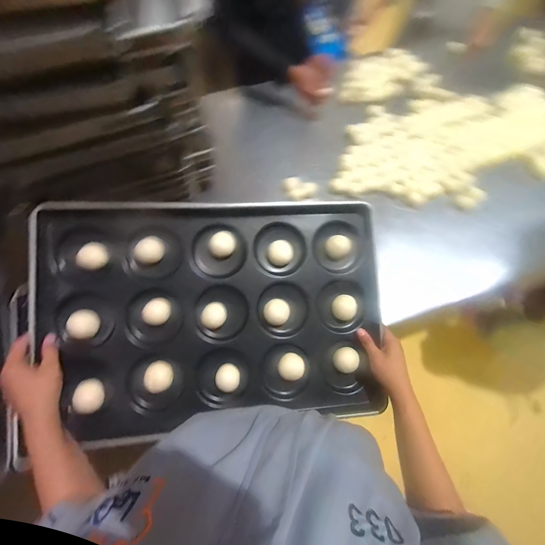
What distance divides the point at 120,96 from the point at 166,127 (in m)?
0.114

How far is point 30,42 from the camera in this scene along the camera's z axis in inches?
13.42

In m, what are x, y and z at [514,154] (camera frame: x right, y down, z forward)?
(0.760, -0.370, 0.791)

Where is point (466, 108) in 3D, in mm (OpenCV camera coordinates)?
(683, -577, 887)

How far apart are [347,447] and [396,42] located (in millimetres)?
1605

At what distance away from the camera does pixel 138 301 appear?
1.480ft

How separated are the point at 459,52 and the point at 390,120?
21.25 inches

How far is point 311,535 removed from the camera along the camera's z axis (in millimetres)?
182

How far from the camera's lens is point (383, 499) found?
9.12 inches

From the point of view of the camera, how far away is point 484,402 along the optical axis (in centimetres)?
136.2

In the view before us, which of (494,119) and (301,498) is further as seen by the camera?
(494,119)

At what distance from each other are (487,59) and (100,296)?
167.1cm

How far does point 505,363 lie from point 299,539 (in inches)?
63.16

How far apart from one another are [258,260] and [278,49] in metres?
0.878

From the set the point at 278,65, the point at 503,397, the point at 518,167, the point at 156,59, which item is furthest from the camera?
the point at 503,397

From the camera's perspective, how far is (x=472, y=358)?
1.389 meters

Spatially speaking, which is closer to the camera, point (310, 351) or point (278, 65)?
point (310, 351)

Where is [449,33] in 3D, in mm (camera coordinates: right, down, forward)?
(783, -1059, 1116)

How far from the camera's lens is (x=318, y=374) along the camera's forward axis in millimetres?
483

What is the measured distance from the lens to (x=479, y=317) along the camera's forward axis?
1344 millimetres

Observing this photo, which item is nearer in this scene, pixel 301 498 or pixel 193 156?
pixel 301 498

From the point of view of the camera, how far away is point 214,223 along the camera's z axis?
0.463 m

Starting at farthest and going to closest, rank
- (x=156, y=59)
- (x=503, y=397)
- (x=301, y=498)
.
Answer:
(x=503, y=397) > (x=156, y=59) > (x=301, y=498)
